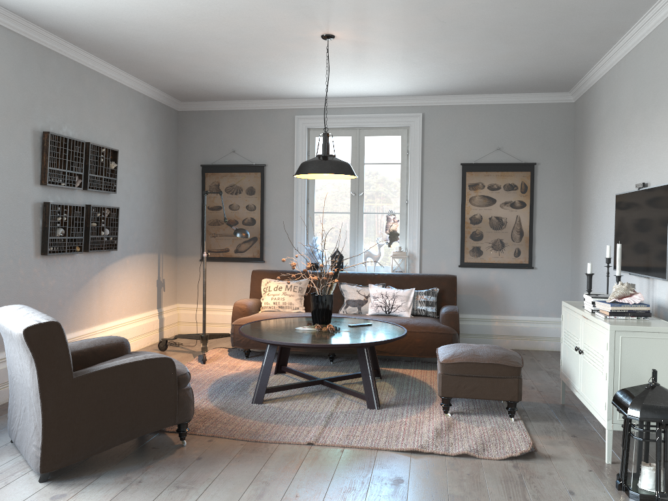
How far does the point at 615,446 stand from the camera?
3.41 m

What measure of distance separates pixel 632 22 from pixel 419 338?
2940mm

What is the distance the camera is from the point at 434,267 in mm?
6416

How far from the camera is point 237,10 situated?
394 centimetres

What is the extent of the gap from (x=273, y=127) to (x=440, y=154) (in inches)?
76.4

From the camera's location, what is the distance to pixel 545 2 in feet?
12.3

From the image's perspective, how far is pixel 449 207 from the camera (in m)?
6.37

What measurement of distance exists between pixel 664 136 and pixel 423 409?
7.91ft

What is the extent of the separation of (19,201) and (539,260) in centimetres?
496

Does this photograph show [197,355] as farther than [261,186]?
No

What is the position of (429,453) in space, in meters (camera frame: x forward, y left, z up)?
(3.26, -0.54, -1.16)

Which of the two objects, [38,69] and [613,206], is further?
[613,206]

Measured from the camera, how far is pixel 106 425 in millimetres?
2961

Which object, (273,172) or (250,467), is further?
(273,172)

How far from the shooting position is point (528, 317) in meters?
6.25

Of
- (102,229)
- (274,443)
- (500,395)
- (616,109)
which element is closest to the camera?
(274,443)

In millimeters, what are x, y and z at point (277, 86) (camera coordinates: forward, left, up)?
(5989, 584, 1660)

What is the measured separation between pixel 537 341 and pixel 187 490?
14.8 ft

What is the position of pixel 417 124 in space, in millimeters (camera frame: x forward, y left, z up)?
(6392, -919, 1353)

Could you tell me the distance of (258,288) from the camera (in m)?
6.10

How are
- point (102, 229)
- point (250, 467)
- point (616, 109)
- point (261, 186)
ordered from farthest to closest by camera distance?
point (261, 186) → point (102, 229) → point (616, 109) → point (250, 467)

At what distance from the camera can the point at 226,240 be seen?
6774mm

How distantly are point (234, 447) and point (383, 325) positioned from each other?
69.1 inches
